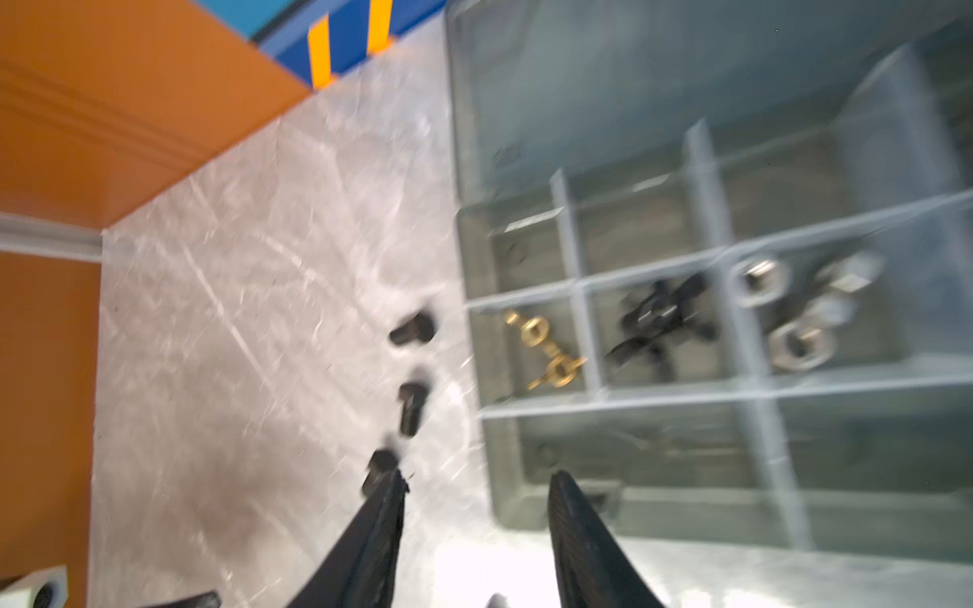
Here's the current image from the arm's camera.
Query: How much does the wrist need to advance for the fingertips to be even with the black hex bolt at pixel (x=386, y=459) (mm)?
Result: approximately 145 mm
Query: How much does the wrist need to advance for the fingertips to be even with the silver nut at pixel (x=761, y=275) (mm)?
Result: approximately 103 mm
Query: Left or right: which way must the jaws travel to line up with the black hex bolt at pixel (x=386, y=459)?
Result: left
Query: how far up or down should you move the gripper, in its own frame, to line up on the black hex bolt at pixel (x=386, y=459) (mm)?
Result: down: 165 mm
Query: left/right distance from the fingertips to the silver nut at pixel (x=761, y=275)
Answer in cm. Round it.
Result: right: 15 cm
